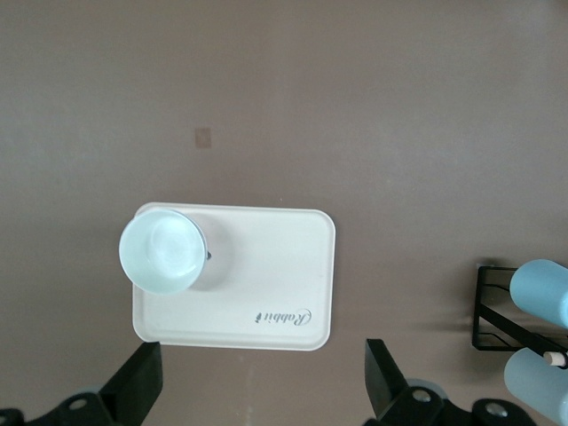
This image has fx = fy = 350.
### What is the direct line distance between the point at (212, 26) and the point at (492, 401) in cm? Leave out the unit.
55.6

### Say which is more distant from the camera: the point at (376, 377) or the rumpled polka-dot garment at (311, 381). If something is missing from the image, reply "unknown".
unknown

